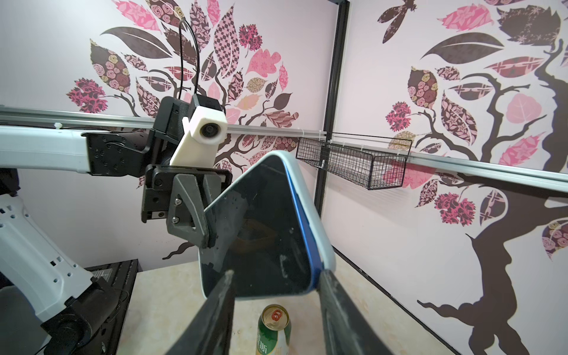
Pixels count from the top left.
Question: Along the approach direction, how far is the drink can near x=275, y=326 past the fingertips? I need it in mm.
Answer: 145 mm.

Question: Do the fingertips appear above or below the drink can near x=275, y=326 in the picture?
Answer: Above.

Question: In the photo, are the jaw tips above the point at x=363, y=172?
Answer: No.

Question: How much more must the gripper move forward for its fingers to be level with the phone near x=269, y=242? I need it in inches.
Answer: 1.0 in.

